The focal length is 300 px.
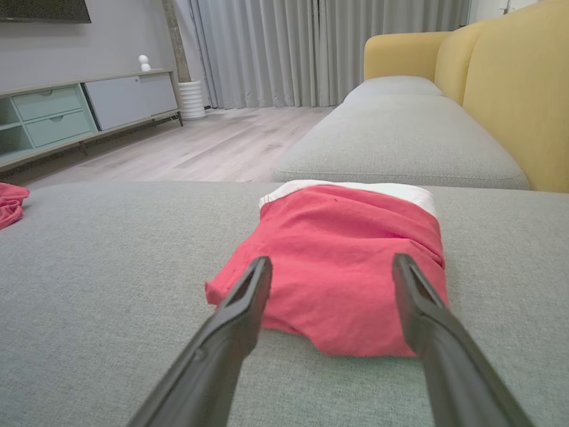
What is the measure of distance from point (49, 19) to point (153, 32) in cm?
113.9

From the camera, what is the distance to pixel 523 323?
0.186 m

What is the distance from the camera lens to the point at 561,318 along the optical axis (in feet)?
0.605

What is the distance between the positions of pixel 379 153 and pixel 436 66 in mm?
2184

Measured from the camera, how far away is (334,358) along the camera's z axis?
0.187 m

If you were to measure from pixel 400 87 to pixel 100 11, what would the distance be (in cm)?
255.3

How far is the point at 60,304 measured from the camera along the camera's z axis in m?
0.276

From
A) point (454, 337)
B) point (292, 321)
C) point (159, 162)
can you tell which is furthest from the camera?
point (159, 162)

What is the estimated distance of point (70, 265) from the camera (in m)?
0.325

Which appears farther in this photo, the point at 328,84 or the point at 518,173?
the point at 328,84

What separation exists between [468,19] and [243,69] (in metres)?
2.486

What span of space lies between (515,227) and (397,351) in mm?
227

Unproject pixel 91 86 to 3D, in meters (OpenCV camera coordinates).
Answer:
(-1.297, -0.851, 2.278)

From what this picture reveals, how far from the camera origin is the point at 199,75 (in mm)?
4009

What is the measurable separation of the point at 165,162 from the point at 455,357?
7.272ft

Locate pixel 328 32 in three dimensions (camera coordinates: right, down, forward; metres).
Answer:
(0.491, -1.971, 3.405)

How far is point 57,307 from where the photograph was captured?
27.4 cm

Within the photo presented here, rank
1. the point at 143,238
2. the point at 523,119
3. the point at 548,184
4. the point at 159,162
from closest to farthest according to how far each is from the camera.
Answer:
the point at 143,238, the point at 548,184, the point at 523,119, the point at 159,162

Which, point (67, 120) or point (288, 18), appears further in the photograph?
point (288, 18)

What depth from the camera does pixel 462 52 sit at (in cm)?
143.8

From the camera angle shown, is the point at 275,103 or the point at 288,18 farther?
the point at 275,103

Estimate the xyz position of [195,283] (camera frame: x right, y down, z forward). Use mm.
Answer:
(-77, 61, 271)

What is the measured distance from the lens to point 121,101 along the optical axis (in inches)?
99.05
